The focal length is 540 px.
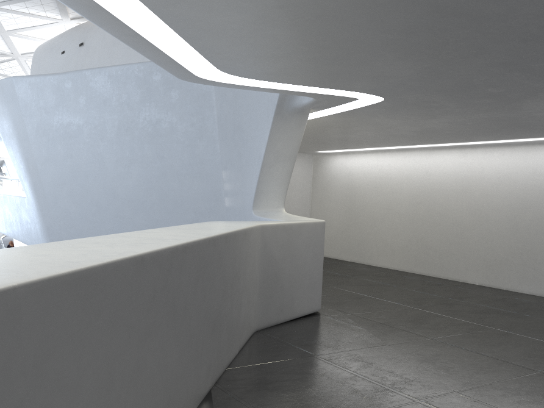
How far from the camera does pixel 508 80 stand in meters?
7.49

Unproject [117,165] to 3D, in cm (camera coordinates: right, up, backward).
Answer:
(-457, 114, -1589)

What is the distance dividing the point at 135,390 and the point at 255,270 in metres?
4.55

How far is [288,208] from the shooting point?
66.6ft

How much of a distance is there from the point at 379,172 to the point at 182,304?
46.9 ft

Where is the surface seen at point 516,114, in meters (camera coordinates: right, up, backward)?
(4.48, 1.65, -9.97)

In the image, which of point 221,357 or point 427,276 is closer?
point 221,357

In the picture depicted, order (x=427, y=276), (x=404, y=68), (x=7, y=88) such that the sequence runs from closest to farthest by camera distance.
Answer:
(x=404, y=68) → (x=427, y=276) → (x=7, y=88)

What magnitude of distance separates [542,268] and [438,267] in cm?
309

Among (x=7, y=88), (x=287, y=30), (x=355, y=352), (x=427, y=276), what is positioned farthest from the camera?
(x=7, y=88)

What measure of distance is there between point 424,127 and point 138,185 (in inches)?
317

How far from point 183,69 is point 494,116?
6271 millimetres

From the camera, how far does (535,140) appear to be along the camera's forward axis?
527 inches

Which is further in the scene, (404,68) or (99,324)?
(404,68)

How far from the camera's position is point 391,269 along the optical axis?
1751 centimetres

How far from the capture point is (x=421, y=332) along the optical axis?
9087 mm

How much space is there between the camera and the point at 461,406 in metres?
5.81

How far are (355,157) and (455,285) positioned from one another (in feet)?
20.1

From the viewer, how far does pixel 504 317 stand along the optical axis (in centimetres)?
1072

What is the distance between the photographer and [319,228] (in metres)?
10.0

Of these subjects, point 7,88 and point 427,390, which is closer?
point 427,390

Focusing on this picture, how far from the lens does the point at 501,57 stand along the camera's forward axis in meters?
6.39

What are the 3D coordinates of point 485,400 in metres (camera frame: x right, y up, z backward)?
(2.34, -2.16, -6.04)
